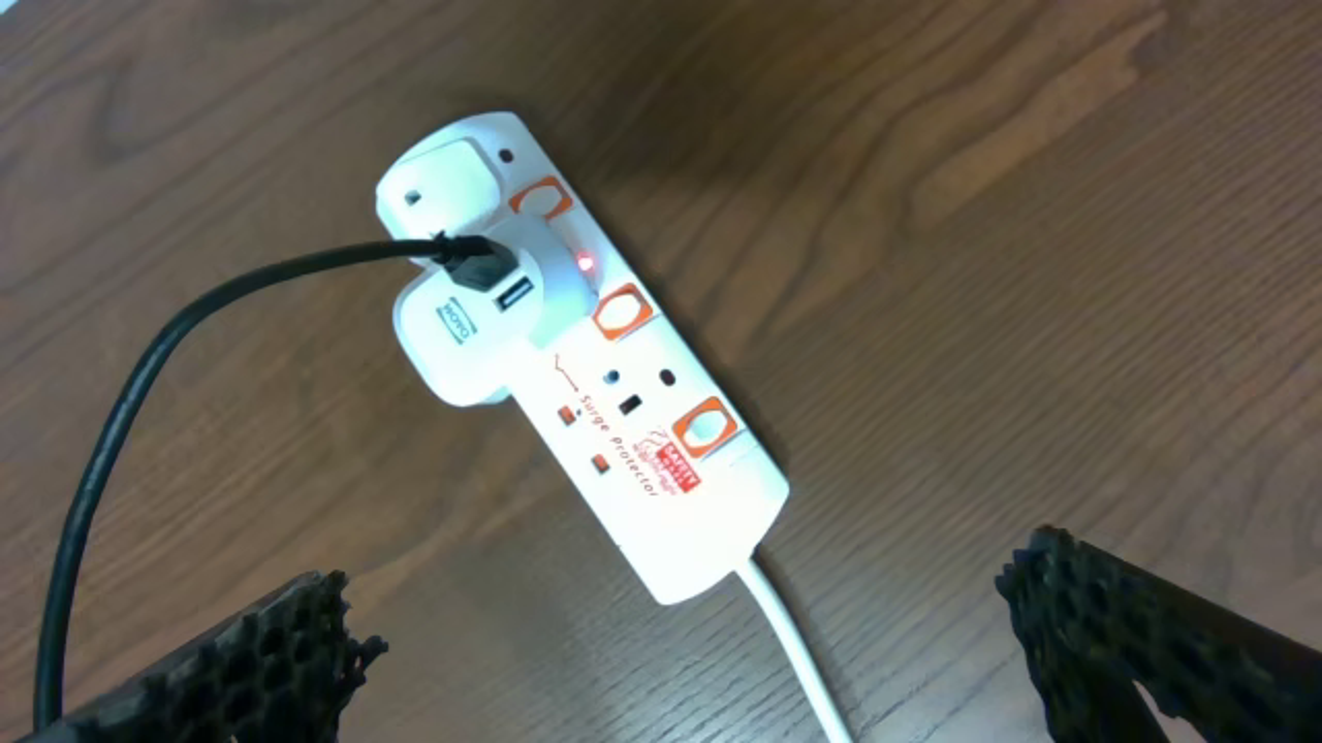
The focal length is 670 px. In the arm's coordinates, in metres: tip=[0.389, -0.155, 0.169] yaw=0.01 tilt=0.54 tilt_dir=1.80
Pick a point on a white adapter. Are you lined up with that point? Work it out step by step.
White adapter: pixel (558, 337)
Going straight down, the gripper lands at: (711, 505)
Gap right in the image ~ -0.053 m
Gap up in the image ~ 0.061 m
Image right, in the arm's axes = (cos(yaw), sin(yaw)) = (cos(0.01), sin(0.01)) = (1.000, 0.010)
Image up, in the arm's axes = (-sin(yaw), cos(yaw)) = (-0.010, 1.000)
Move = gap right * image right + gap up * image up = -0.053 * (1.000, 0.010) + 0.061 * (-0.010, 1.000) = (-0.054, 0.060) m
Goal = tip + move = (0.389, -0.155) + (-0.054, 0.060) = (0.335, -0.095) m
Length of the move = sqrt((-0.054)**2 + 0.060**2) = 0.081 m
Lined up (within 0.02 m)? 0.081 >= 0.02, so no
